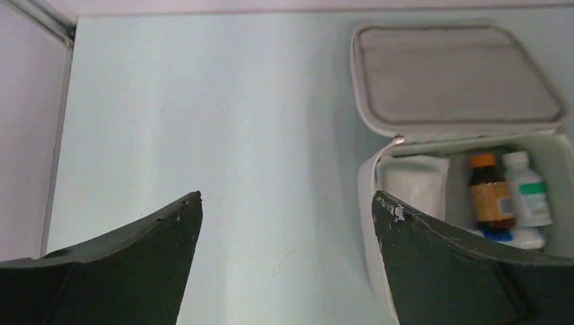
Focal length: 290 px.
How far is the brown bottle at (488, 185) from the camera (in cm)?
38.2
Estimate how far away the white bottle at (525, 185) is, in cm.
38.2
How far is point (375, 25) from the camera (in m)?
0.474
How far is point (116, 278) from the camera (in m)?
0.076
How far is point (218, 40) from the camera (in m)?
0.492
